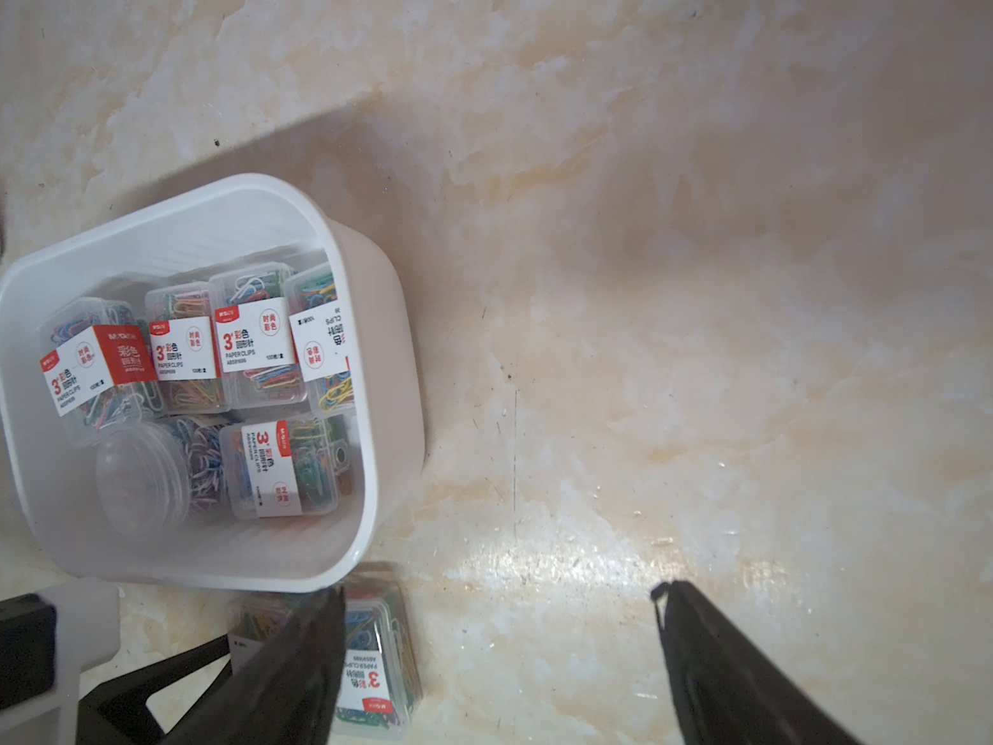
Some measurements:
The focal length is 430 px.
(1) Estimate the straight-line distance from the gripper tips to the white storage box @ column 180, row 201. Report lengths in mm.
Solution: 206 millimeters
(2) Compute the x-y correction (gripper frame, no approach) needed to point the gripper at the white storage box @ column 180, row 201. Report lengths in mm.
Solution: left 140 millimeters; up 69 millimeters
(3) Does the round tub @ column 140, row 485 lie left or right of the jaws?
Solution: left
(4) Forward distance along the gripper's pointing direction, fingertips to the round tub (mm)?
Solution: 117 millimeters
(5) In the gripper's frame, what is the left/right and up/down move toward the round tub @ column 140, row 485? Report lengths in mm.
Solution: left 194 millimeters; down 63 millimeters
